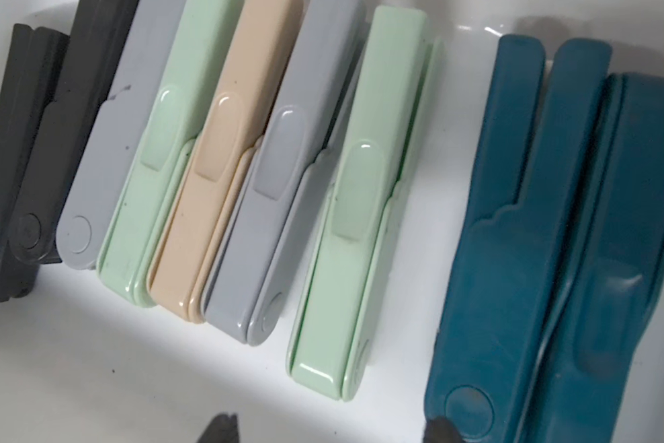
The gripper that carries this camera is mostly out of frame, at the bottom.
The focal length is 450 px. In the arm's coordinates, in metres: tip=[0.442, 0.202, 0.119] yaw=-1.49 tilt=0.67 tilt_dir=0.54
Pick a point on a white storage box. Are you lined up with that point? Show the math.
White storage box: pixel (46, 402)
Spot straight below the gripper: (406, 336)
Offset right in the image: about -0.169 m
Offset up in the image: about -0.036 m
Image right, in the arm's axes = (cos(yaw), sin(yaw)) = (cos(-1.49), sin(-1.49)) = (0.081, -0.997)
Image up, in the arm's axes = (-sin(yaw), cos(yaw)) = (0.997, 0.081)
Move = offset right * image right + offset up * image up = -0.169 * (0.081, -0.997) + (-0.036) * (0.997, 0.081) = (-0.050, 0.166) m
Goal = tip + move = (0.442, 0.202) + (-0.050, 0.166) = (0.392, 0.368) m
Length of the move = sqrt((-0.050)^2 + 0.166^2) = 0.173 m
Lined up (within 0.02 m)? 0.173 >= 0.02, so no
